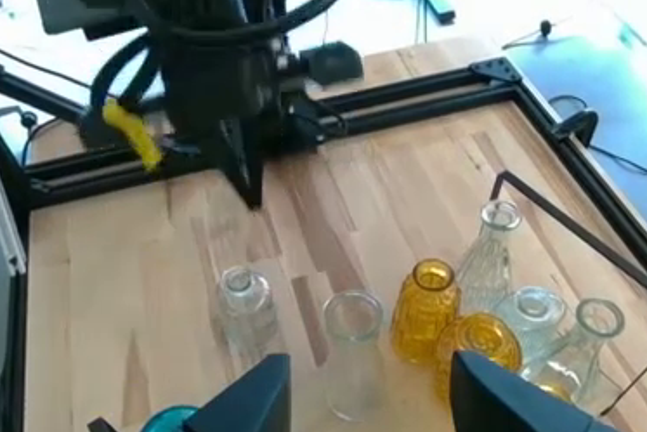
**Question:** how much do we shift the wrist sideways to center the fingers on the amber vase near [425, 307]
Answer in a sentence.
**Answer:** The lateral offset of the amber vase near [425, 307] from the gripper fingertips is 8.2cm right.

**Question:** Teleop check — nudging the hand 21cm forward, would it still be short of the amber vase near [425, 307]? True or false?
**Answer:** true

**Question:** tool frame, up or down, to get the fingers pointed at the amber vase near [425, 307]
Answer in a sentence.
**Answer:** In the end effector's frame, the vertical direction toward the amber vase near [425, 307] is down.

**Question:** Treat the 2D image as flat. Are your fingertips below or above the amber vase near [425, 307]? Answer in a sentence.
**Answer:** In the 2D image, the fingertips are below the amber vase near [425, 307].

